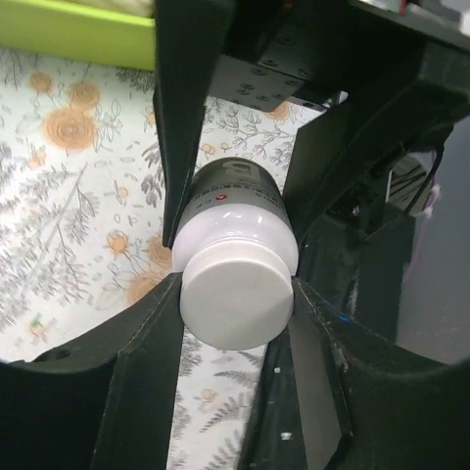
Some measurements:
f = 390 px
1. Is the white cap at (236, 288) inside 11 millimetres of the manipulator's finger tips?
no
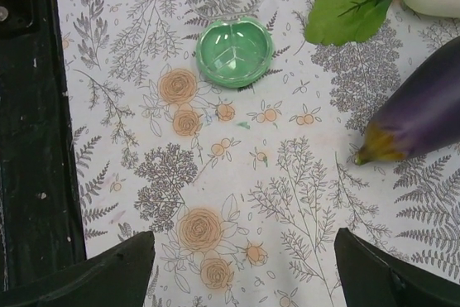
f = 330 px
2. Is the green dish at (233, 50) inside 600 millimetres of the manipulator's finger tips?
yes
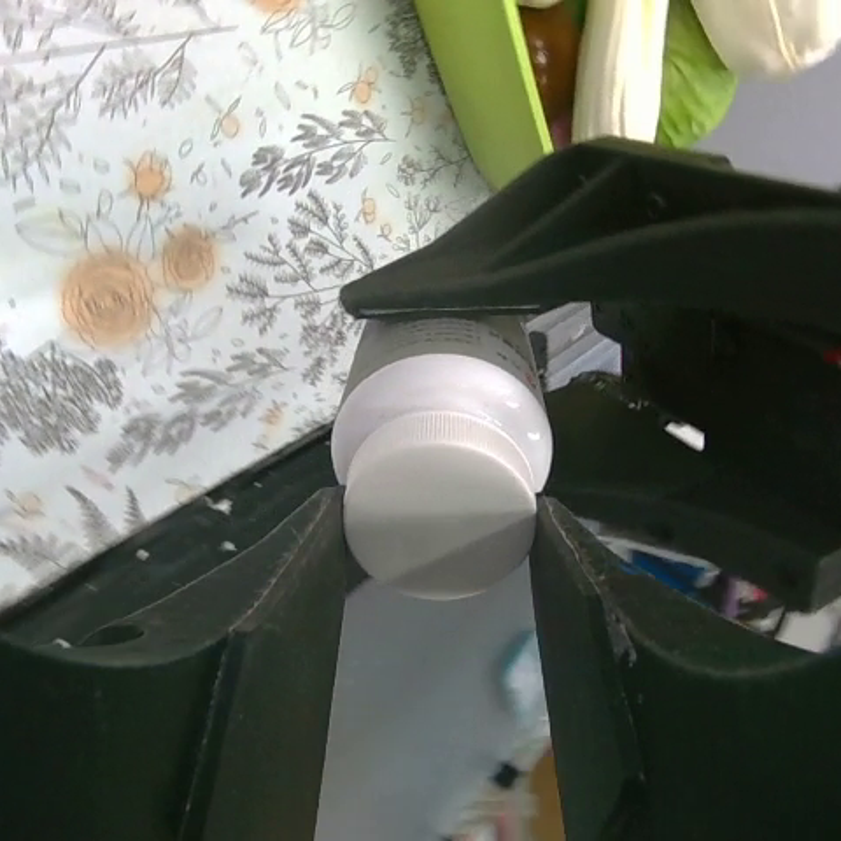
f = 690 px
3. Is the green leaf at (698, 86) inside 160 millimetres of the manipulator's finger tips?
no
